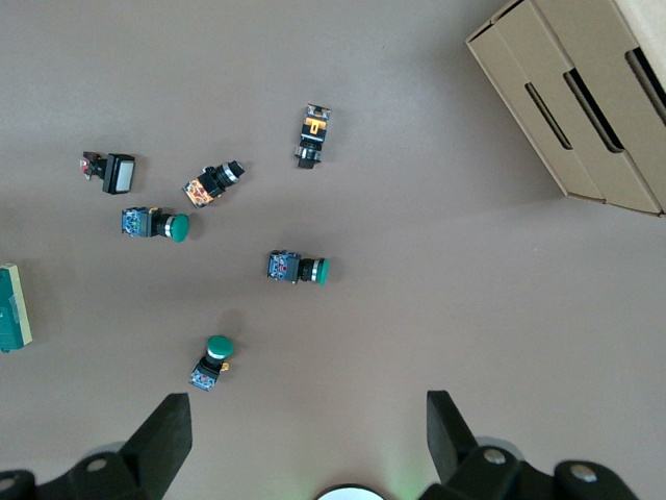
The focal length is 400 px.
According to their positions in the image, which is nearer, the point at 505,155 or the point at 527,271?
the point at 505,155

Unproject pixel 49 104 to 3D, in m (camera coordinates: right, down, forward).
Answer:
(-0.367, -0.188, 0.511)

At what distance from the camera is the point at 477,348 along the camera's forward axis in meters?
0.59

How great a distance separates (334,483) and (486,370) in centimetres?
31.3

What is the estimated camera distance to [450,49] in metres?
0.49

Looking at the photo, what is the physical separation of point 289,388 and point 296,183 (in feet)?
1.02

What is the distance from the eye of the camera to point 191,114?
51.2cm

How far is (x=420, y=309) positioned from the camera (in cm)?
58.0

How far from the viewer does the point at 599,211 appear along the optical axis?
0.54 meters

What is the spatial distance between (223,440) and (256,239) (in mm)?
339

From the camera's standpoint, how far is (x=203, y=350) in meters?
0.60

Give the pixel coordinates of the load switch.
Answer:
(112, 173)

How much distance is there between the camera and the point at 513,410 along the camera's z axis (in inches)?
24.47

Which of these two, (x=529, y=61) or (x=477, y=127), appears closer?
(x=529, y=61)

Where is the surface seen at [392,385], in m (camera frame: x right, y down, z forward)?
(0.087, 0.205, 0.613)

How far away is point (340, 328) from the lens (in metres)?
0.59

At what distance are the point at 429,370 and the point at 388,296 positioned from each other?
0.14 m

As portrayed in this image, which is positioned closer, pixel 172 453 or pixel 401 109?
pixel 172 453
